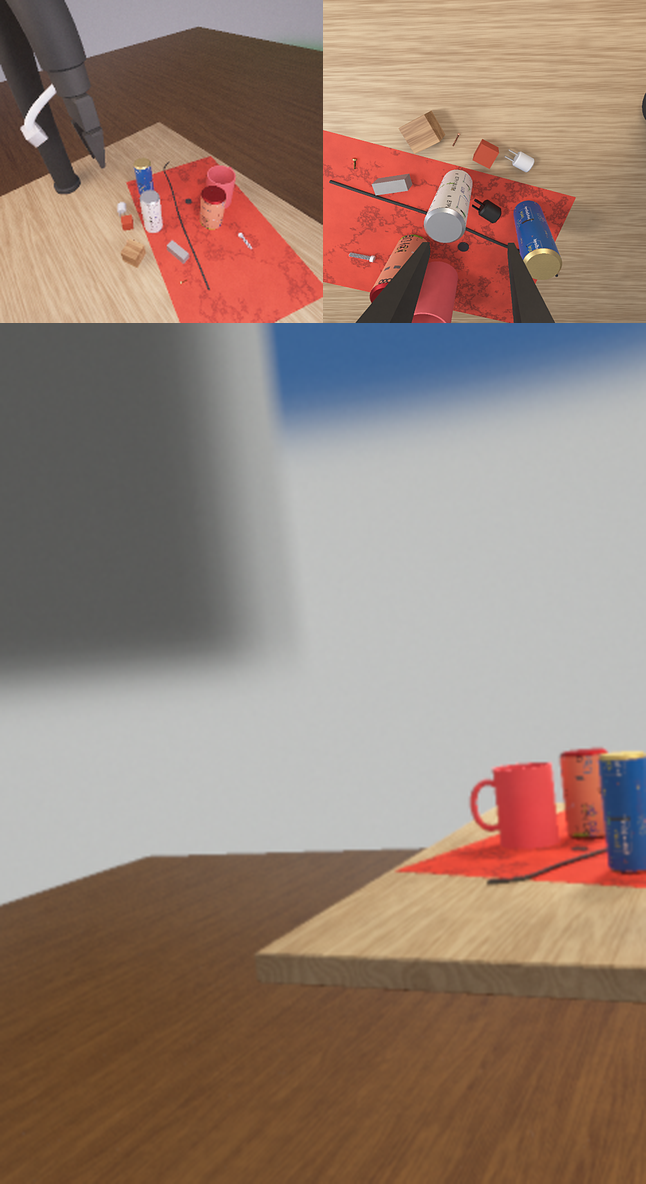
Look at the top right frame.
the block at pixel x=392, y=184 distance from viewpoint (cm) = 39.0
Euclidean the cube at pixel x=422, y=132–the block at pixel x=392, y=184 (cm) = 11.6
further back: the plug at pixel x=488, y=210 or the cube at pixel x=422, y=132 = plug
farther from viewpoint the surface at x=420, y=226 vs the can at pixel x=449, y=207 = surface at x=420, y=226
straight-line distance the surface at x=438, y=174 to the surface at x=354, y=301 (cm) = 37.7
